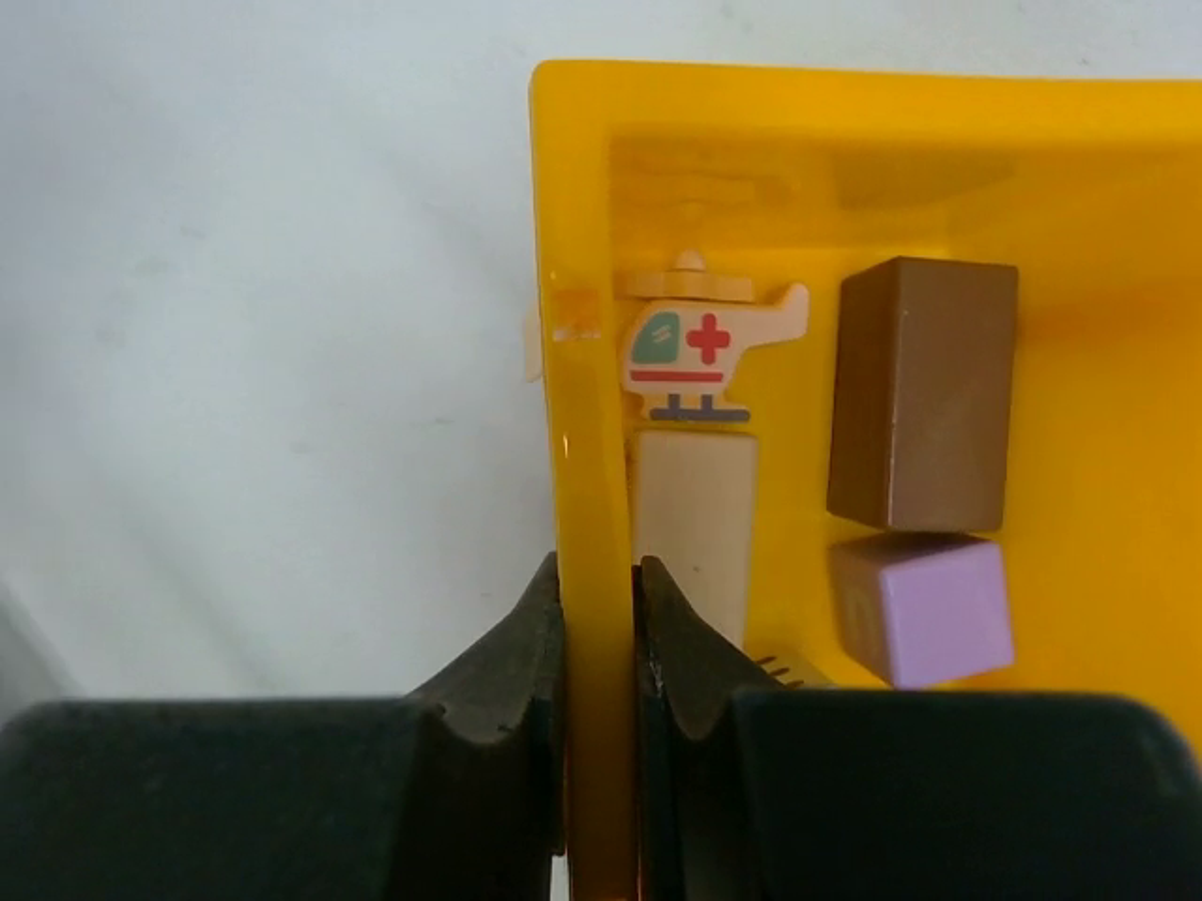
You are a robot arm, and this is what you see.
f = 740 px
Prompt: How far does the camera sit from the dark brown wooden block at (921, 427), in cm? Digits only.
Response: 16.9

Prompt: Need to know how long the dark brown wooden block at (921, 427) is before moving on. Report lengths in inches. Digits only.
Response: 2.4

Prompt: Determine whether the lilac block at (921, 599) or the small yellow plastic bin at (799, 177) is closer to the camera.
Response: small yellow plastic bin

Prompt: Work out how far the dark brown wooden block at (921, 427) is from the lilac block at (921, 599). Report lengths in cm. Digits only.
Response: 4.1

